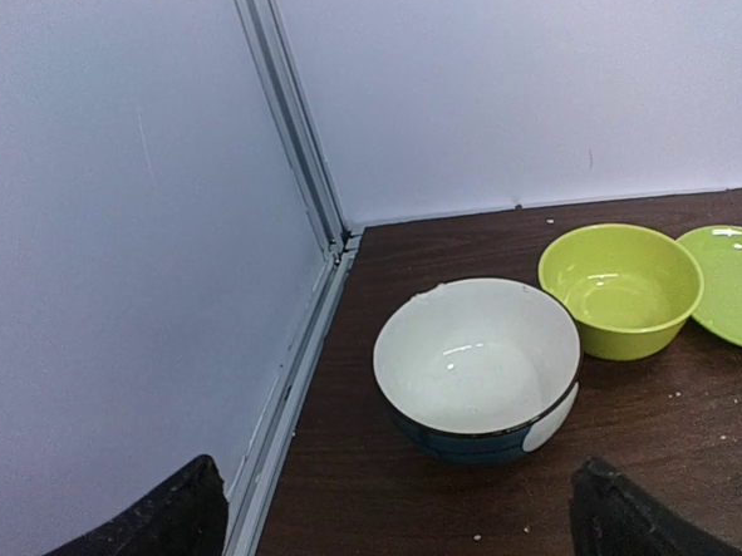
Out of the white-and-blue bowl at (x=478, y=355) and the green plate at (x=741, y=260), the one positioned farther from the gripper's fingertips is the green plate.
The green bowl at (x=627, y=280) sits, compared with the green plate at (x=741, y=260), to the left in the photo.
